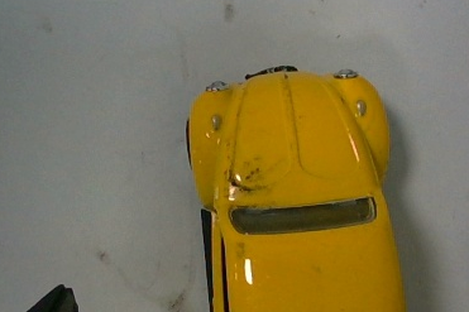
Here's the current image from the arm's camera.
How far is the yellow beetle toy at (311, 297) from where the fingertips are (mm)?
12

